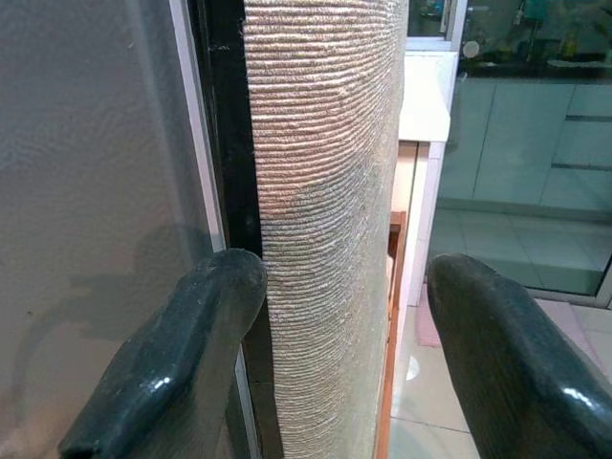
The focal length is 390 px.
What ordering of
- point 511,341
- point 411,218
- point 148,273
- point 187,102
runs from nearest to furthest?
point 511,341, point 187,102, point 148,273, point 411,218

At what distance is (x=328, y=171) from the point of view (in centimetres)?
11.0

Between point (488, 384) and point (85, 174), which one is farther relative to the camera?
point (85, 174)

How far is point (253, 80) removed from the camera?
0.089 metres

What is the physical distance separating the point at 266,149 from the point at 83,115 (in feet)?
0.155

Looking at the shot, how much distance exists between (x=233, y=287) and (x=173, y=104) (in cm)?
4.7

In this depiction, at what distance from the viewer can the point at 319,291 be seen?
0.410 ft

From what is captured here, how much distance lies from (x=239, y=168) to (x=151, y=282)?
56mm

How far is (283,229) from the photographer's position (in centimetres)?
11.2

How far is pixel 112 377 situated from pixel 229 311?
0.024m

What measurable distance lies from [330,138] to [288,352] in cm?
7.3

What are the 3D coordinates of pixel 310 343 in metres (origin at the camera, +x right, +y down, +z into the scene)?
(0.000, 0.039, 0.133)

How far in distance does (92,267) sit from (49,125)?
4.9 centimetres

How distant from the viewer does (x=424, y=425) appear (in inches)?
38.17

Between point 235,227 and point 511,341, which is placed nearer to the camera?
point 511,341

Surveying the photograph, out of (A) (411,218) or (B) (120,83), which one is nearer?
(B) (120,83)

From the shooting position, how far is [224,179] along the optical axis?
10.1 cm

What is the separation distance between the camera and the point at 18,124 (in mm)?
102

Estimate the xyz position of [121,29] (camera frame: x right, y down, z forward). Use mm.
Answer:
(-43, -46, 87)

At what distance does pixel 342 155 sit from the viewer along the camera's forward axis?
0.111m

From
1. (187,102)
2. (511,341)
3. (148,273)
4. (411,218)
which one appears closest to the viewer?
(511,341)

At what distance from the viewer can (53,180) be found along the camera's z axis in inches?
4.32

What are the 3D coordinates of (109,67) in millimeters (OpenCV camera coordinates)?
(-48, -39, 91)
